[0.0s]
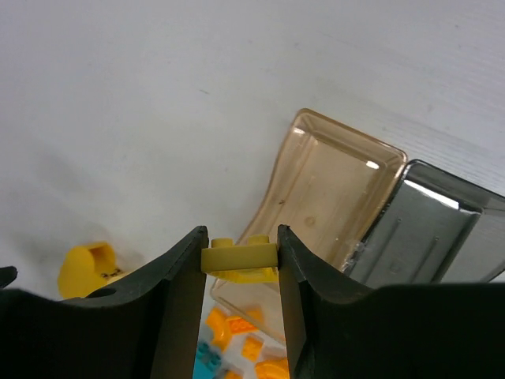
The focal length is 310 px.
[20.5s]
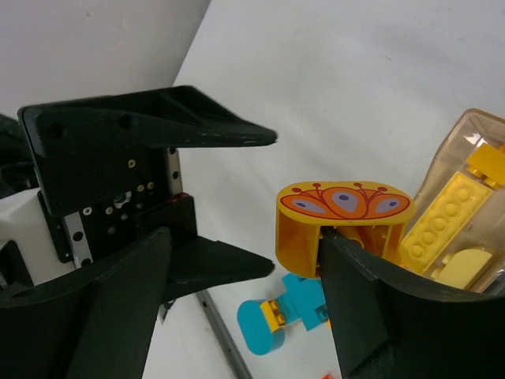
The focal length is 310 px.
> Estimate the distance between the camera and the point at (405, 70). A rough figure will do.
32 centimeters
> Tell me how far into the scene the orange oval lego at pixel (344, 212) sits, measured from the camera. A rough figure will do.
13 centimeters
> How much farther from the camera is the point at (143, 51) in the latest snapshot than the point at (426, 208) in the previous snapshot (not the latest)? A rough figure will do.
42 centimeters
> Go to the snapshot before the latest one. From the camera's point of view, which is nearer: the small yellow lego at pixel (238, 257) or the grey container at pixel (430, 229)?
the small yellow lego
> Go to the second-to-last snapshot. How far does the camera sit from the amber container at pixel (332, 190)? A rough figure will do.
28 centimeters
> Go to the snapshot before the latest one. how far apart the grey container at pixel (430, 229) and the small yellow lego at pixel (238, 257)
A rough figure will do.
19 centimeters
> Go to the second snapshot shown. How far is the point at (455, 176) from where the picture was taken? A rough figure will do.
27 centimeters
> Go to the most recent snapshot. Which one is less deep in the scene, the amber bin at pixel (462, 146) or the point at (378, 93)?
the amber bin at pixel (462, 146)
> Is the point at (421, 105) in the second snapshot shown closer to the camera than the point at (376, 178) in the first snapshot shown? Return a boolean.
false
